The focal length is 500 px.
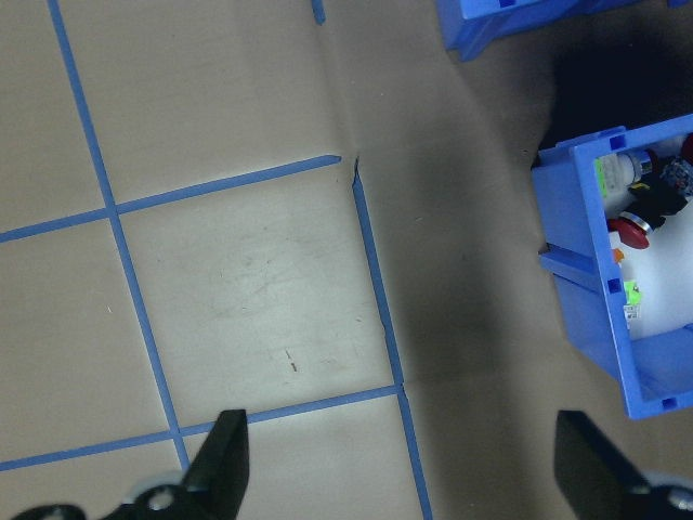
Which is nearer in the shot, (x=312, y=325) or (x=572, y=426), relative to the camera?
(x=572, y=426)

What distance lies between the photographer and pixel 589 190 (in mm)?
338

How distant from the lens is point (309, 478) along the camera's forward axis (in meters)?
0.522

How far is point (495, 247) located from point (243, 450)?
1.269 ft

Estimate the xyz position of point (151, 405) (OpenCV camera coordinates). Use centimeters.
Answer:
(-20.6, 15.0, 51.7)

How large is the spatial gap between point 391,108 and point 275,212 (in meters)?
0.147

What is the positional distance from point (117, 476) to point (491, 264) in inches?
17.55

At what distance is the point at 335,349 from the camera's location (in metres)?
0.501

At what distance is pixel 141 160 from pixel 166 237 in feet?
0.252

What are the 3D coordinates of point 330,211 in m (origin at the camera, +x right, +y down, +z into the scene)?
(-0.019, -0.047, 0.481)

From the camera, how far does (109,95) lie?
1.551 feet

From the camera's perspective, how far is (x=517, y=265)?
1.582 feet

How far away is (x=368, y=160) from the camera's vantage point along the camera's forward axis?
473mm

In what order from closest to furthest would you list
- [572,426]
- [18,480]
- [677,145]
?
[572,426] → [677,145] → [18,480]

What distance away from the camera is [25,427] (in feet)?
1.724

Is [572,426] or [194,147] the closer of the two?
[572,426]

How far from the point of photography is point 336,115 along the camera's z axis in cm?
46.8

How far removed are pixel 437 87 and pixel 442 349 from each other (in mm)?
250

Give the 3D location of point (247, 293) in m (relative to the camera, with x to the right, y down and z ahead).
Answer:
(-0.102, 0.032, 0.495)

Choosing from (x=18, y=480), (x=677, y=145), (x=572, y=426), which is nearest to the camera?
(x=572, y=426)

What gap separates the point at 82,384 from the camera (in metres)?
0.516

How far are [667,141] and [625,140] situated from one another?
125 millimetres

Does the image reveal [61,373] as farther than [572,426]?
Yes
